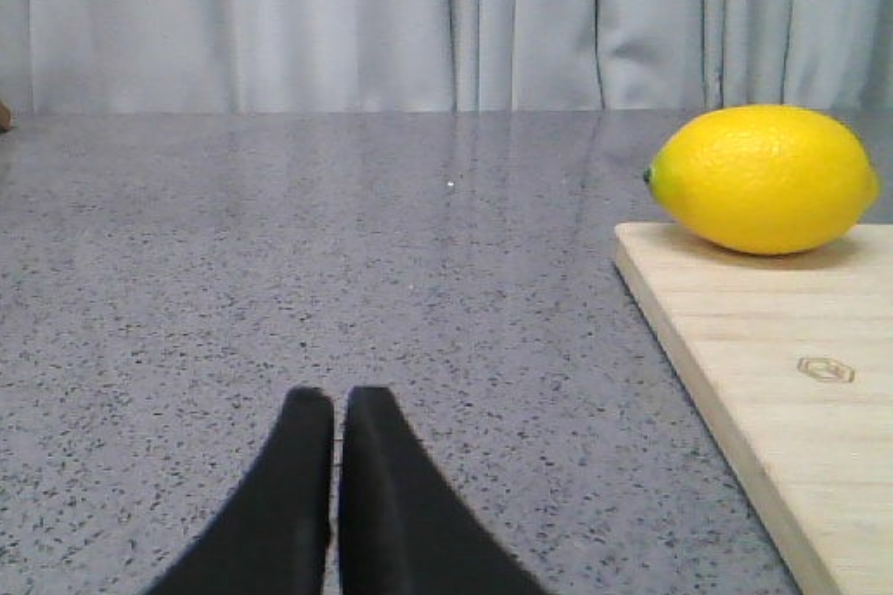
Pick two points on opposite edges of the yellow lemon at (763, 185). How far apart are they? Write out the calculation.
True span ≈ 6.4 cm
Endpoints: (763, 104), (763, 255)
Span in pixels = 255 - 104 = 151 px
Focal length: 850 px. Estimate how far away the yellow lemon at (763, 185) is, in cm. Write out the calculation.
Depth = focal length * true span / span in pixels = 850 * 6.4 / 151 = 36.0 cm
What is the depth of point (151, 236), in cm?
46.9
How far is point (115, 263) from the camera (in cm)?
43.4
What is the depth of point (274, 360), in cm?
33.5
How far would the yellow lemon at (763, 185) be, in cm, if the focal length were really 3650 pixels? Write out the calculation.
Depth = focal length * true span / span in pixels = 3650 * 6.4 / 151 = 154.7 cm
